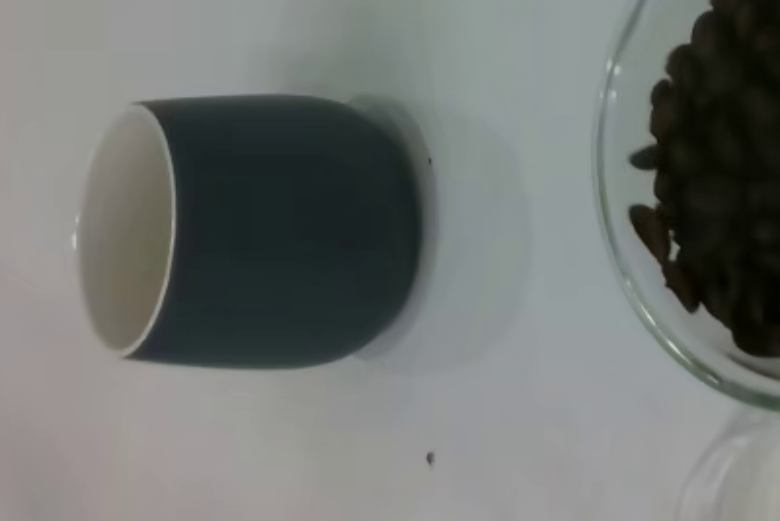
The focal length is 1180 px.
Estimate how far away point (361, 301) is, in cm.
38.7
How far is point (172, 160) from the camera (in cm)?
34.7
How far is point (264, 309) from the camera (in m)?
0.362
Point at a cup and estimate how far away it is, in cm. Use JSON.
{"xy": [252, 227], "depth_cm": 35.5}
